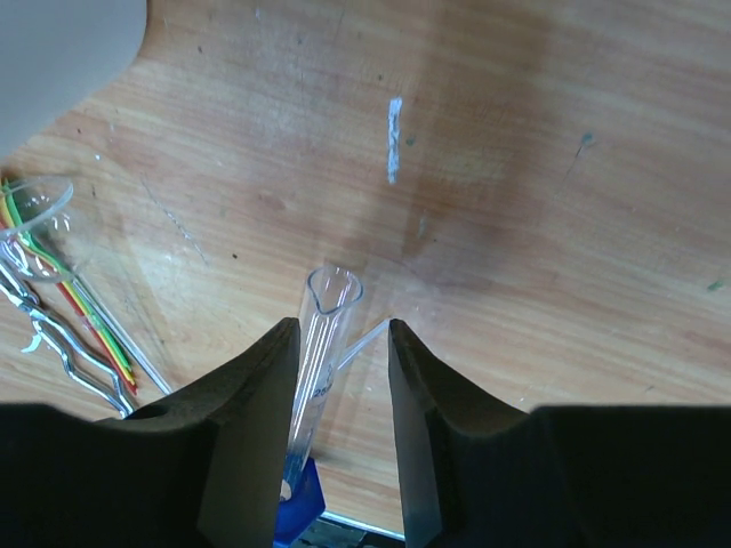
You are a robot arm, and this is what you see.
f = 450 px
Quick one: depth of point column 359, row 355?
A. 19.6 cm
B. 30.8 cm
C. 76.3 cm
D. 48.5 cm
A.
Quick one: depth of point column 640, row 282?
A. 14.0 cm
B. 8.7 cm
A.
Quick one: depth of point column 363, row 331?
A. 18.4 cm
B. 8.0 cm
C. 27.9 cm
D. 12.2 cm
A.
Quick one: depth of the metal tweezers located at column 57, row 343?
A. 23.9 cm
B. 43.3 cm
A.
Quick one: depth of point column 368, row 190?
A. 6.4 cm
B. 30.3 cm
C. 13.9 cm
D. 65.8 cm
C.
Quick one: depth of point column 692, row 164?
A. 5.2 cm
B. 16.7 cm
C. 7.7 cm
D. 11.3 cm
D.
